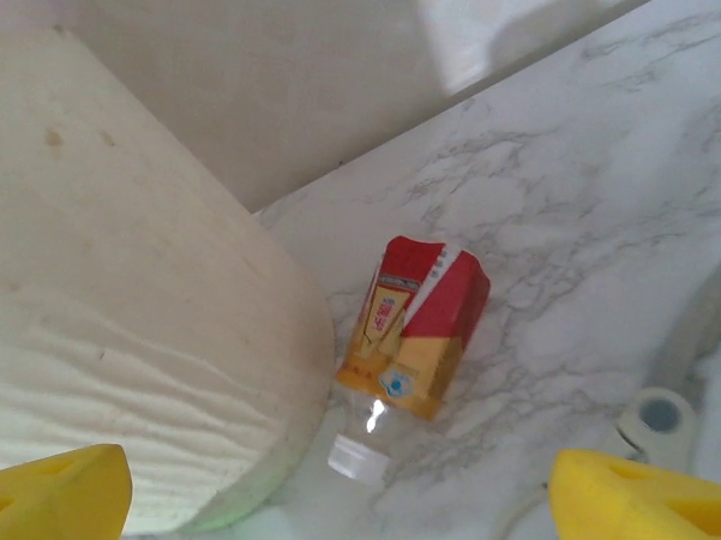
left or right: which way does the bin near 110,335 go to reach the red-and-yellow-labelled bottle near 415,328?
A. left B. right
B. right
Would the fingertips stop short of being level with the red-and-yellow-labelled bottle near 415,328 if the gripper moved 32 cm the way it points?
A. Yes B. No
B. No
